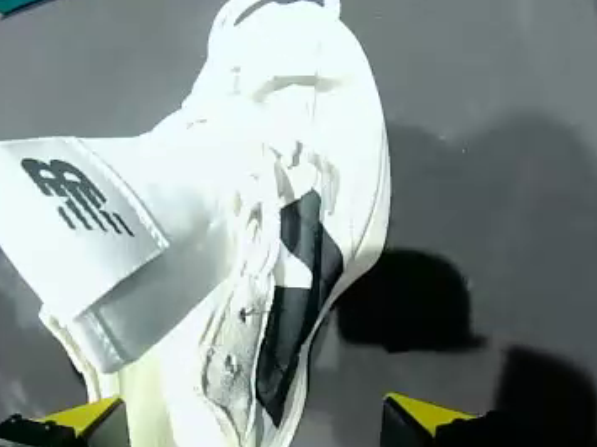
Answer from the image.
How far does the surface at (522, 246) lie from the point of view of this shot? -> Around 170 mm.
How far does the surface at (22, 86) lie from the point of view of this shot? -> Around 303 mm.
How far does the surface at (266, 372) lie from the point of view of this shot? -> Around 115 mm.
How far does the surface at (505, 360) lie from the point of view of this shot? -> Around 164 mm.
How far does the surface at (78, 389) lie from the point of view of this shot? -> Around 234 mm.
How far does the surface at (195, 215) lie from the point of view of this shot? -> Around 85 mm.
